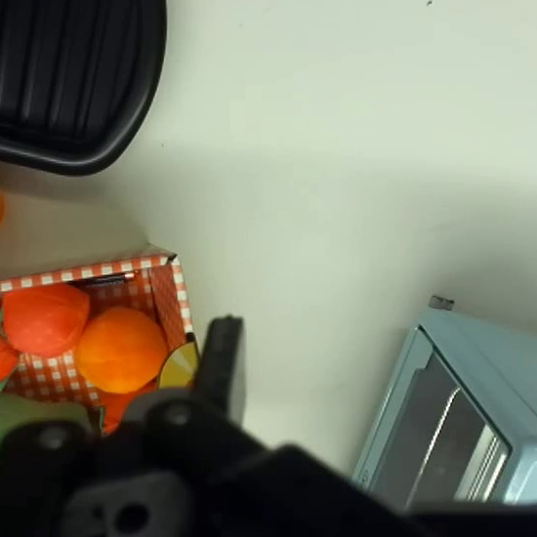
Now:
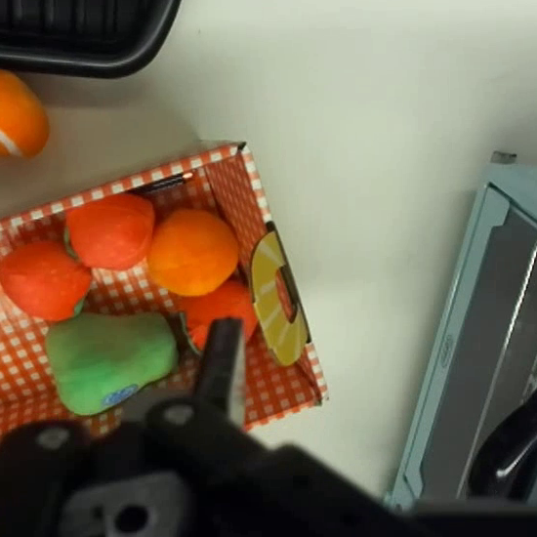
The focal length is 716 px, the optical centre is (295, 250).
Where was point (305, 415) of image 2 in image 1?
hidden
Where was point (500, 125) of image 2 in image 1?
[439, 272]
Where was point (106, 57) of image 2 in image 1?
[68, 155]
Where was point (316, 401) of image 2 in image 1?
hidden
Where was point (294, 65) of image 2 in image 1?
[247, 189]
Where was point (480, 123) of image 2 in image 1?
[421, 267]
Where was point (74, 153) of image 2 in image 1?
[26, 239]
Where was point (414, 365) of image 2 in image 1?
hidden
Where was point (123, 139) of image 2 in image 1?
[75, 232]
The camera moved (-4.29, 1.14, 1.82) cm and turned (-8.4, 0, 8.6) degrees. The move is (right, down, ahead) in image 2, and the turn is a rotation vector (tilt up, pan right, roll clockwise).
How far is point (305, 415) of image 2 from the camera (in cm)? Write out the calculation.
Match in image 1: hidden, so can't triangulate
Depth: about 58.7 cm
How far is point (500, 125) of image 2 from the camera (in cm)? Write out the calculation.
Match in image 1: (439, 272)
Lens distortion: small
Without the rotation = (439, 272) rotated by (8.4, 0, -8.6) degrees = (434, 145)
Shift in x = 434 - 500 = -66 px
Pixels from centre = 434 - 295 = 139 px
Depth = (focal length * move right - pixels from centre * move ahead) / shift = (716 * (-4.29) - 139 * 1.82) / (-66) = (-3071.64 - 252.98) / (-66) = -3324.62 / (-66) = 50.4 cm
